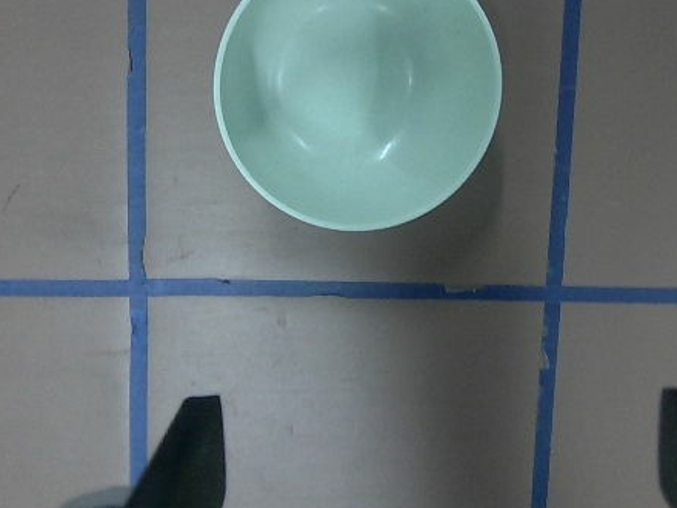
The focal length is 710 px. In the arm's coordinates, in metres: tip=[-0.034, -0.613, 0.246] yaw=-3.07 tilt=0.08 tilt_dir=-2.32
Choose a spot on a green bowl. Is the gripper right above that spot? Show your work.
Green bowl: pixel (357, 83)
Where the gripper would land: (379, 227)
Offset right in the image ≈ -0.011 m
Offset up in the image ≈ 0.082 m
Image right, in the arm's axes = (cos(yaw), sin(yaw)) = (cos(-3.07), sin(-3.07)) = (-0.997, -0.072)
Image up, in the arm's axes = (-sin(yaw), cos(yaw)) = (0.072, -0.997)
Move = offset right × image right + offset up × image up = -0.011 × (-0.997, -0.072) + 0.082 × (0.072, -0.997) = (0.017, -0.081) m
Goal = tip + move = (-0.034, -0.613) + (0.017, -0.081) = (-0.017, -0.694) m
Distance to move = √(0.017² + (-0.081)²) = 0.083 m
Lined up (within 0.02 m)? 0.083 ≥ 0.02, so no
